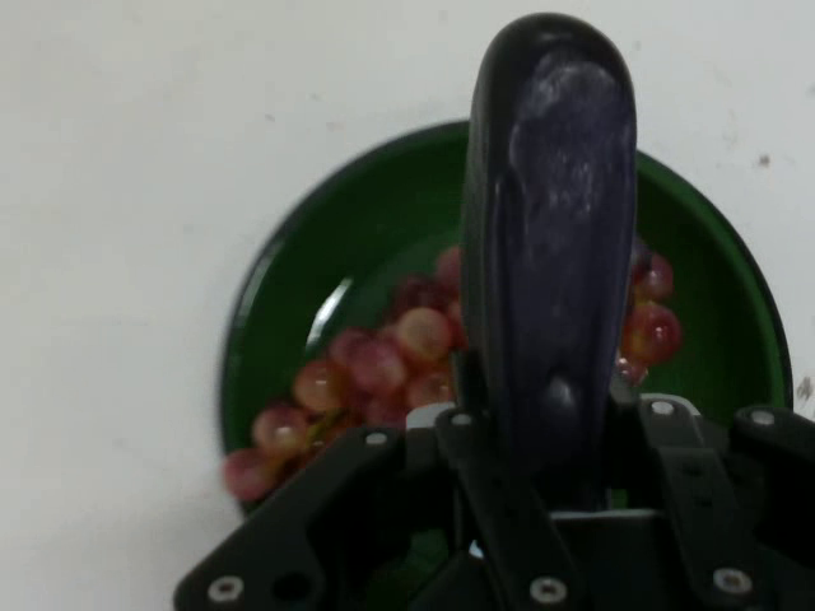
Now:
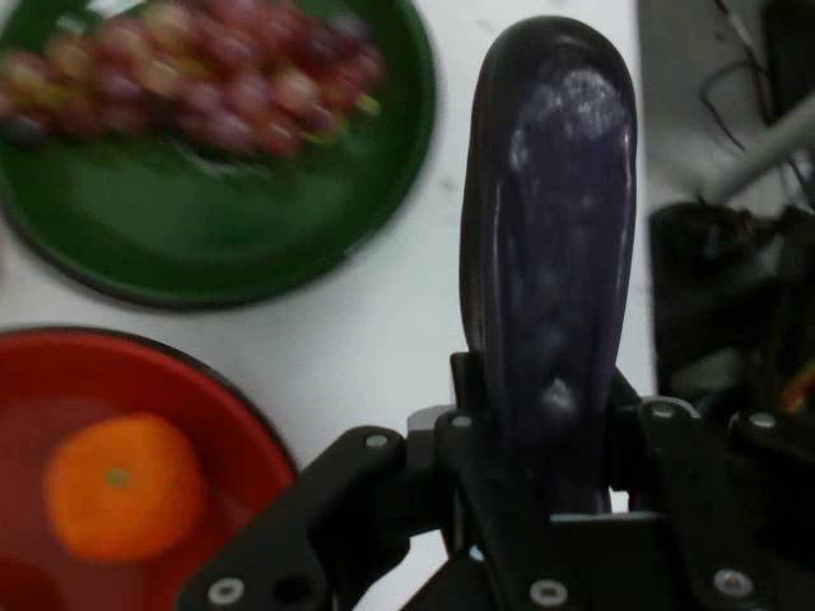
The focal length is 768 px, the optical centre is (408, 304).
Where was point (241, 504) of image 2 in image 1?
out of view
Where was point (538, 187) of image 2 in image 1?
moved
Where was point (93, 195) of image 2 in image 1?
hidden
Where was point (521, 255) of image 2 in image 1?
moved
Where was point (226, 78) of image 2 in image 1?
hidden
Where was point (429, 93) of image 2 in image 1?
[760, 296]
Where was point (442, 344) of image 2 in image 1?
out of view
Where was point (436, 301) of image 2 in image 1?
out of view
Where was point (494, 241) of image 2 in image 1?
moved
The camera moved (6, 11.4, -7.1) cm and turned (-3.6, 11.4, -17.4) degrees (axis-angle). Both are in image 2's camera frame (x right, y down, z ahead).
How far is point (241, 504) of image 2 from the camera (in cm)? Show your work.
Match in image 1: out of view, so can't triangulate
Depth: about 34.6 cm
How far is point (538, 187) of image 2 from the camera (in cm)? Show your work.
Match in image 1: it moved, so can't triangulate
Depth: about 15.3 cm
